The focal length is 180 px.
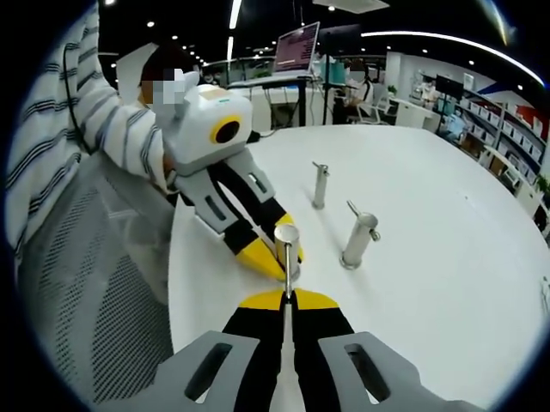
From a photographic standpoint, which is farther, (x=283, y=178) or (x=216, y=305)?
(x=283, y=178)

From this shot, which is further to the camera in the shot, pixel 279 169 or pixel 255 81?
pixel 255 81

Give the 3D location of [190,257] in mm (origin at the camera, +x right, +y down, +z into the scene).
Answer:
(-113, 58, 195)

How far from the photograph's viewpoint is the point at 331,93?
1722 millimetres

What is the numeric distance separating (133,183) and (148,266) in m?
0.125

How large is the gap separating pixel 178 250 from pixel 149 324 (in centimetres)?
10.6

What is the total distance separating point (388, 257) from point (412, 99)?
16.821 feet

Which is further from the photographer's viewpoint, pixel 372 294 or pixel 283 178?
pixel 283 178

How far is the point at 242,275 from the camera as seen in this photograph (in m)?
0.178

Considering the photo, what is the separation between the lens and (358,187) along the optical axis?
0.292 meters

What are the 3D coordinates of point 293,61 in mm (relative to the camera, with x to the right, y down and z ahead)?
(41, -616, 569)

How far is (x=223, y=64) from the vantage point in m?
3.626

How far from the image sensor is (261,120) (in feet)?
5.179

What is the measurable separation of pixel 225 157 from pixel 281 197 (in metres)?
0.131

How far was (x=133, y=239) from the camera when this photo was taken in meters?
0.173

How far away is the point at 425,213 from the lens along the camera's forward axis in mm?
238

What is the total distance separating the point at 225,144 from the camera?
129 mm

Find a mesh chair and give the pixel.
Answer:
(94, 284)
